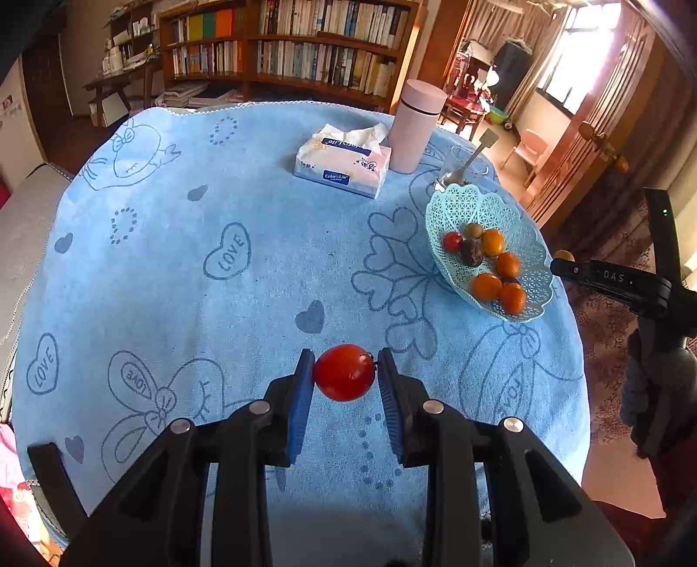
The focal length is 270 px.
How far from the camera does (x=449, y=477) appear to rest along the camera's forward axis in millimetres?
50

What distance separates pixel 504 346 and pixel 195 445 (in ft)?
1.130

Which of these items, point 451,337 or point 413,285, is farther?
point 413,285

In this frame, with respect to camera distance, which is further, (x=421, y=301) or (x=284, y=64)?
(x=284, y=64)

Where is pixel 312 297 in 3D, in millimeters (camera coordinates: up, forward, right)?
(-10, 289, -36)

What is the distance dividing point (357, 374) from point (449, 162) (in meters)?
0.389

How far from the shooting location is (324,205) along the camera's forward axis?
1.149 feet

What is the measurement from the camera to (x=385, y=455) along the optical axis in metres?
0.218

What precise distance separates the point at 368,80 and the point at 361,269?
111.4 centimetres

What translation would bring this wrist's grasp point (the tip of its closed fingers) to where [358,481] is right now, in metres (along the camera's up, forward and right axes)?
(-0.143, 0.070, 0.012)

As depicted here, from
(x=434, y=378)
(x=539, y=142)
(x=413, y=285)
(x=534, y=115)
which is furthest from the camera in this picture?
(x=534, y=115)

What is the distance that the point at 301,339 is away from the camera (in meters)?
0.264

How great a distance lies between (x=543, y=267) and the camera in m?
0.318

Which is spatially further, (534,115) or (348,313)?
(534,115)

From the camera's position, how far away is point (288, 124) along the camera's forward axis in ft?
1.369

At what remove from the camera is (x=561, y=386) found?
0.859 feet

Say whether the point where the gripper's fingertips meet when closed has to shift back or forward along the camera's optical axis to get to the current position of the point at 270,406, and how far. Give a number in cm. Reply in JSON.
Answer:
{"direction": "back", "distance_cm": 5.2}

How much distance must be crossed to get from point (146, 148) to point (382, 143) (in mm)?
415

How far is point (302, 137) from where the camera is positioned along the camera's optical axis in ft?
1.357

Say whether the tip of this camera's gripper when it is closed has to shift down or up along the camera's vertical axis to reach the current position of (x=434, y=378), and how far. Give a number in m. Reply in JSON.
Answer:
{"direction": "down", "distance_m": 0.062}

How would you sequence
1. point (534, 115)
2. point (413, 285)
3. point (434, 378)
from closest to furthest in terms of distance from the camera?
point (434, 378)
point (413, 285)
point (534, 115)

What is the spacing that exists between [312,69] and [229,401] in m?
1.412

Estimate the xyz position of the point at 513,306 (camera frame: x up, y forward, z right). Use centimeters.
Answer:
(-2.3, 27.7, 20.2)

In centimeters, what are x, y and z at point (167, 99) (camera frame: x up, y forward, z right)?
(133.2, 122.3, -126.0)

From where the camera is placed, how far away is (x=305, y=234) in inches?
12.74

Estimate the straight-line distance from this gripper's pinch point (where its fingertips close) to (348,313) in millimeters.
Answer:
156
